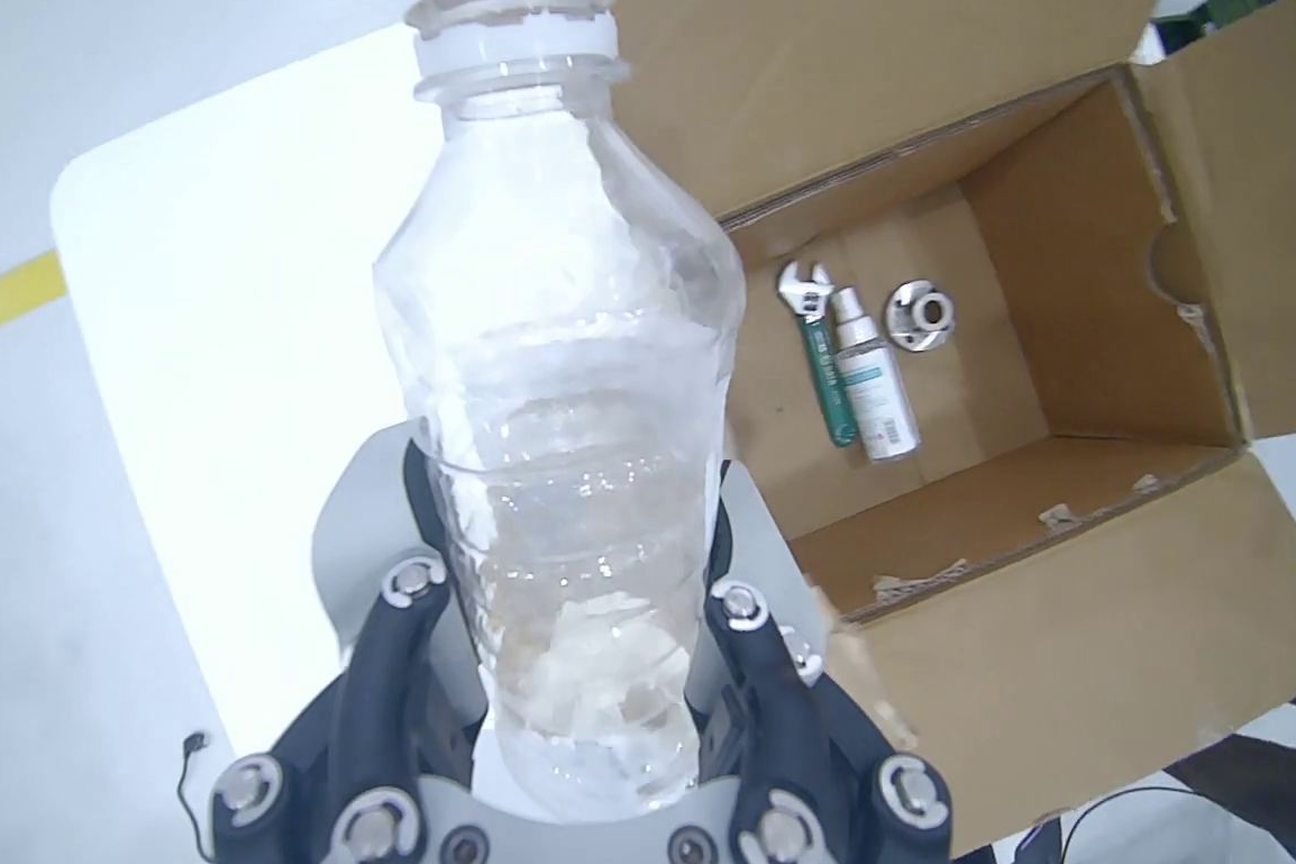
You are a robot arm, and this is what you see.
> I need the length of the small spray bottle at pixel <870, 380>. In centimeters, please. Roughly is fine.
14 cm
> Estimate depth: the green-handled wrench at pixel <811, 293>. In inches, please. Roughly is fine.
17 in
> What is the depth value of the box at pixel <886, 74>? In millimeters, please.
252 mm
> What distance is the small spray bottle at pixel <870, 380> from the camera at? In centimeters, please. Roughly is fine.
41 cm
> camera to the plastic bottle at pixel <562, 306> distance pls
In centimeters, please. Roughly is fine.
9 cm
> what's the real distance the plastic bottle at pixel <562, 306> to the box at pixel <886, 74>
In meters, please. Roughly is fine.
0.28 m
